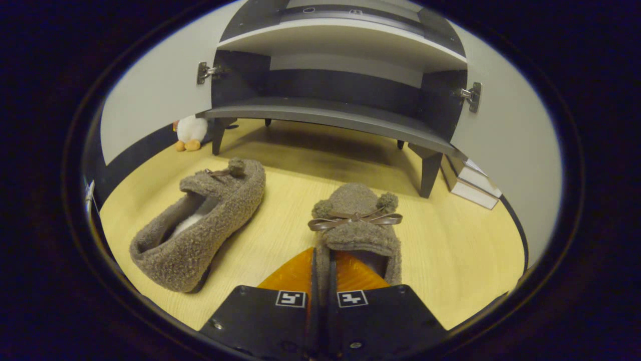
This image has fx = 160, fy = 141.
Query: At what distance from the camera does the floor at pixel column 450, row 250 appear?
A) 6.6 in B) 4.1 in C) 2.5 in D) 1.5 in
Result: A
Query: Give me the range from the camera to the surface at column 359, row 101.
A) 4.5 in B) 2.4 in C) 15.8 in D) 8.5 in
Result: C
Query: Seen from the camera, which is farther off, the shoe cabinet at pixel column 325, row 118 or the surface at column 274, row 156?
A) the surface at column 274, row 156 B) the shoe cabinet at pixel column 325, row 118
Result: A
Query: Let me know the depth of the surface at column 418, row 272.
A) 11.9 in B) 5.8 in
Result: B
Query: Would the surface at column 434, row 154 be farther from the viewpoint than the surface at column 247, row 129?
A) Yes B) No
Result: B
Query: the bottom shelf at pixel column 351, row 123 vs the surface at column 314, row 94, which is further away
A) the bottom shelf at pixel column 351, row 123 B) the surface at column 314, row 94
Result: B
